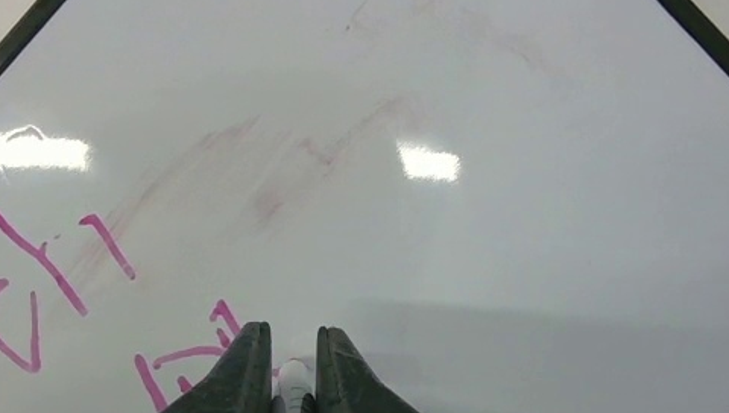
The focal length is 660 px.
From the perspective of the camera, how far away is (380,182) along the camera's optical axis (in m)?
0.18

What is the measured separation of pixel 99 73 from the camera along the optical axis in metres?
0.18

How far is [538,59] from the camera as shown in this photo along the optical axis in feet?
0.58

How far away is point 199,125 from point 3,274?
71mm

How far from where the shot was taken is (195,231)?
18.0 cm

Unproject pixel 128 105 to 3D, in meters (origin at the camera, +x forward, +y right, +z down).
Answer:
(0.178, -0.065, -0.028)

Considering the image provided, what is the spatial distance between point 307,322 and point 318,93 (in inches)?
2.46

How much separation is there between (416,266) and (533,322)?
3.5 centimetres

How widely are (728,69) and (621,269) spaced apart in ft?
0.19

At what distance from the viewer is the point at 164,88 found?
178 millimetres

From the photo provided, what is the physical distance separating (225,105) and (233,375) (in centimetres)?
9.3

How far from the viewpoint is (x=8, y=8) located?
51.0cm

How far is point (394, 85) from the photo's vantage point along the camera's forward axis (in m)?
0.18

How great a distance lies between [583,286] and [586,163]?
0.107ft

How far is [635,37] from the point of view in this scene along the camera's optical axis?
0.18 meters

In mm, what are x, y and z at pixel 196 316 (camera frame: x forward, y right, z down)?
(181, -47, 31)

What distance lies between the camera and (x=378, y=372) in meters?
0.18

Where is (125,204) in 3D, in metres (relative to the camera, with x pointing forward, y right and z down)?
(0.179, -0.067, -0.001)
